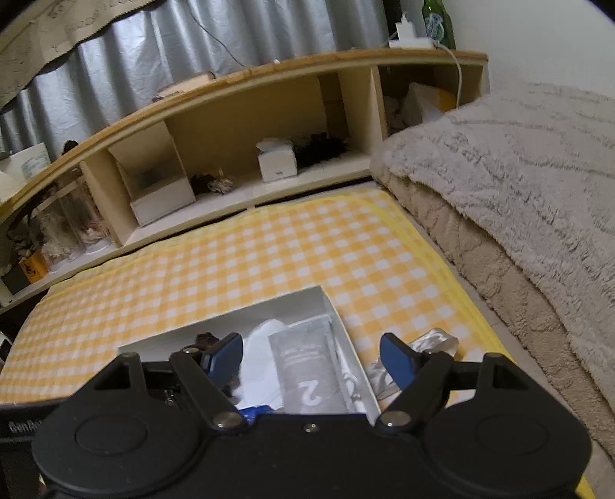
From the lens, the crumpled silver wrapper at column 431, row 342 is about 11.6 in away.
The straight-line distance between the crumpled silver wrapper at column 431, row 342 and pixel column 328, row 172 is 19.9 in.
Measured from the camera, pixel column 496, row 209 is 11.7 in away.
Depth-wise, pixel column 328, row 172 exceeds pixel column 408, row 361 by 22.8 in.
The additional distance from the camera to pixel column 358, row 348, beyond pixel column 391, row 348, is 8.7 in.
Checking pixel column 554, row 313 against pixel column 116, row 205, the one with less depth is pixel column 554, row 313.
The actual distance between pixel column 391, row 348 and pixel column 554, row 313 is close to 10.3 in.
